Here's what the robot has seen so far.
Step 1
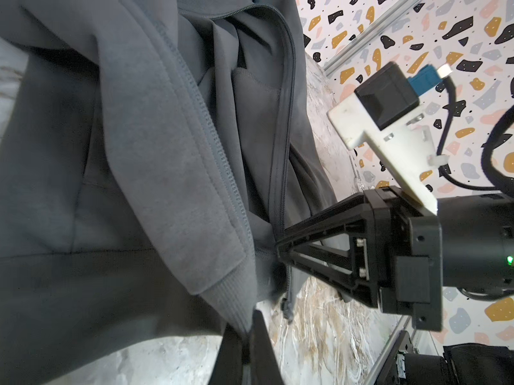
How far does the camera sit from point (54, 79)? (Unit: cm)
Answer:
About 12.7 cm.
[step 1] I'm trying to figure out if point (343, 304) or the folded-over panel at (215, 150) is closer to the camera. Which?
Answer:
The folded-over panel at (215, 150).
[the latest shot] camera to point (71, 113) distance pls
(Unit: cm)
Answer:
About 12.5 cm.
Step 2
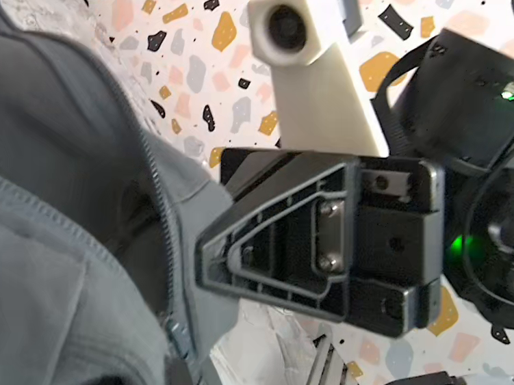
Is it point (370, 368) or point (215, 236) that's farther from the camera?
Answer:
Point (370, 368).
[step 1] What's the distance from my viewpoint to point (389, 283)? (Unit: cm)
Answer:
About 14.1 cm.
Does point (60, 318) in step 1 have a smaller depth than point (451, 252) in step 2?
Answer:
Yes.
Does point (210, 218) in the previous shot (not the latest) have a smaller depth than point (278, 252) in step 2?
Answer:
Yes.
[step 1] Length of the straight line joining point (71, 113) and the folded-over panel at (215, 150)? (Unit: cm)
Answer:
About 10.7 cm.
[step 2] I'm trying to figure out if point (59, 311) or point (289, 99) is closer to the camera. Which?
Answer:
Point (59, 311).
